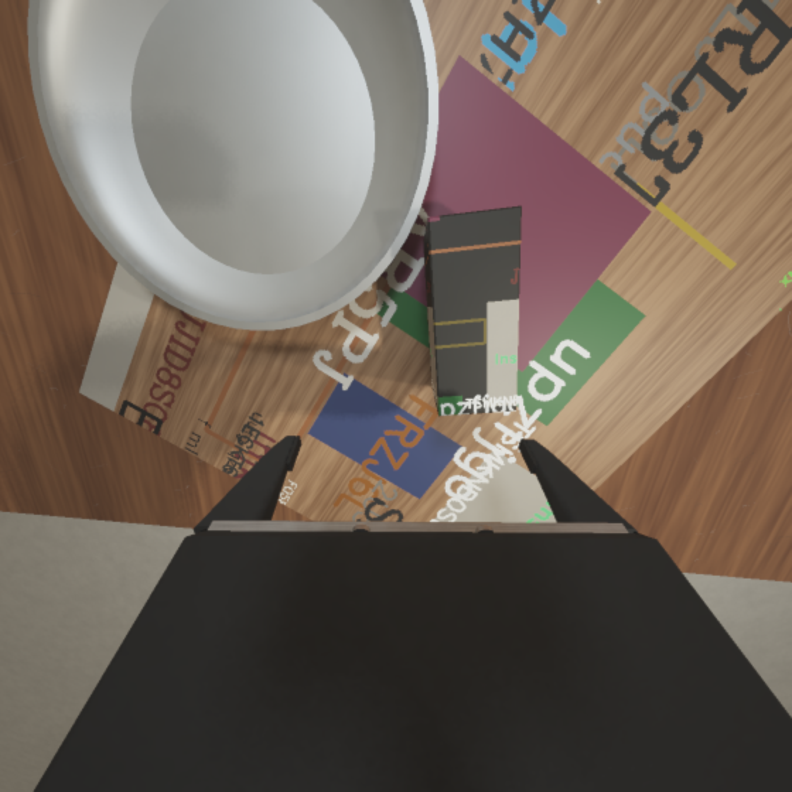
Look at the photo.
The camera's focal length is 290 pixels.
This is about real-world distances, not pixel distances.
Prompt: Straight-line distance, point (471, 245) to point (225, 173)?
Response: 14.7 cm.

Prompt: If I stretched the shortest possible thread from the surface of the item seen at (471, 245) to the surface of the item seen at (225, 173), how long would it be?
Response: 0.7 cm.

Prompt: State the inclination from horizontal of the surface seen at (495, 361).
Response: 0°.

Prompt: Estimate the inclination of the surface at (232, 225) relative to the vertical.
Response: 90°.

